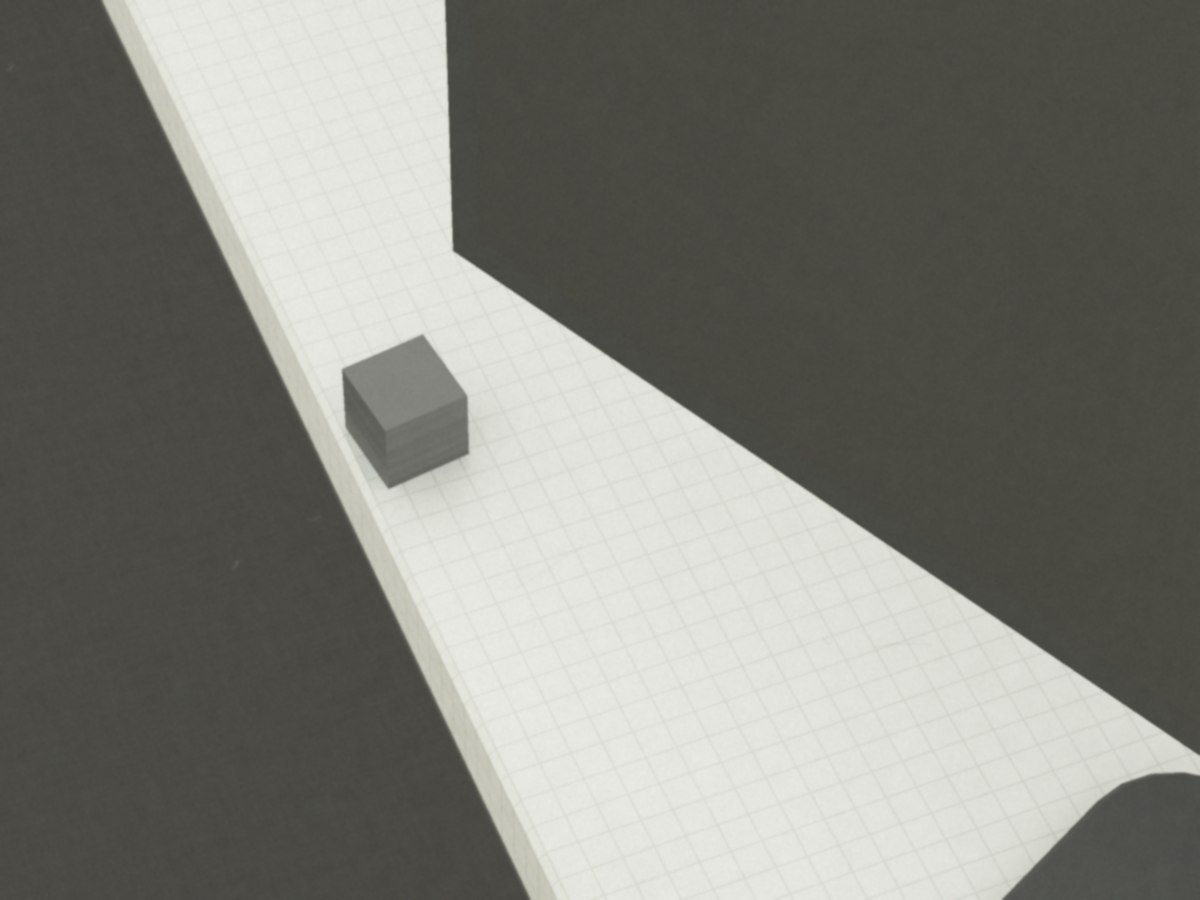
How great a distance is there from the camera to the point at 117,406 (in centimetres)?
197.6

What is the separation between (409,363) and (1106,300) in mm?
329

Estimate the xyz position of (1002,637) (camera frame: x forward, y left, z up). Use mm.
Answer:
(1019, -101, -47)

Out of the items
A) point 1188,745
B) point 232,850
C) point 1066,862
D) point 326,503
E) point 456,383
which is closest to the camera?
point 1188,745

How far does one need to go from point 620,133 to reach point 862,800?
0.23m

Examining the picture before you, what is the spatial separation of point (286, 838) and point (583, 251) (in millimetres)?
991

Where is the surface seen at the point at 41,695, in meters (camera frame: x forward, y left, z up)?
(1.867, 0.256, -0.112)

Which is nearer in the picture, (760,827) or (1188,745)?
(1188,745)

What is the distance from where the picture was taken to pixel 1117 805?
38.40 inches

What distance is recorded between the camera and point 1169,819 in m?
0.97

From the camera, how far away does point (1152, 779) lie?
98.0 centimetres

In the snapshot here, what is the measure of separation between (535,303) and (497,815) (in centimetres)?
17.2

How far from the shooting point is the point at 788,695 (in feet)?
3.31

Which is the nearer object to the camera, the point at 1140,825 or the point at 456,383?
the point at 1140,825

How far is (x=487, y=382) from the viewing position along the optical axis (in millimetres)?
1070

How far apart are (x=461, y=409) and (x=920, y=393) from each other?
0.25 metres

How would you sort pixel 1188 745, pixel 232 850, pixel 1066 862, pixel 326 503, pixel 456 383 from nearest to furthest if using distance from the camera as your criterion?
1. pixel 1188 745
2. pixel 1066 862
3. pixel 456 383
4. pixel 232 850
5. pixel 326 503

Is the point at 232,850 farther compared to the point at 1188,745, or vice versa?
the point at 232,850

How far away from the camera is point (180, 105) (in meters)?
1.13

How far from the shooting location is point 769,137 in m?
0.79

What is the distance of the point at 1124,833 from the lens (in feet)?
3.18

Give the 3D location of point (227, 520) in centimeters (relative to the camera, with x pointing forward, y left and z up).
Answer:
(193.2, 17.7, -3.3)
